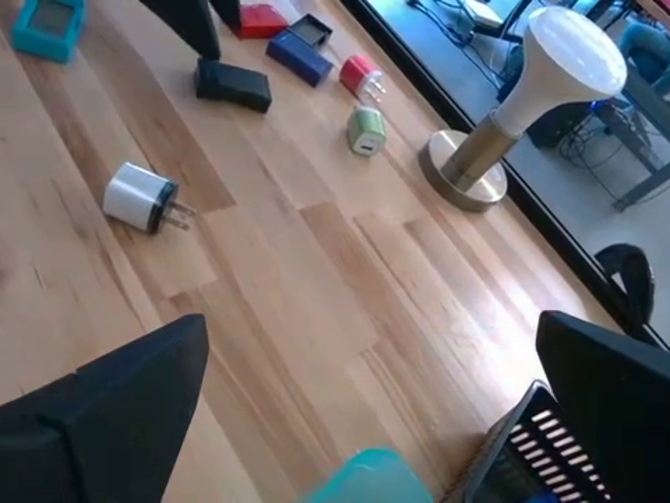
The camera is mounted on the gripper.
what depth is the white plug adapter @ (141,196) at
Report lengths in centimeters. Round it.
26 centimetres
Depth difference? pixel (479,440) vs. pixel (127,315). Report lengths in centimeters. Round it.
6 centimetres
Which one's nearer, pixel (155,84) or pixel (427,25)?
Pixel (155,84)
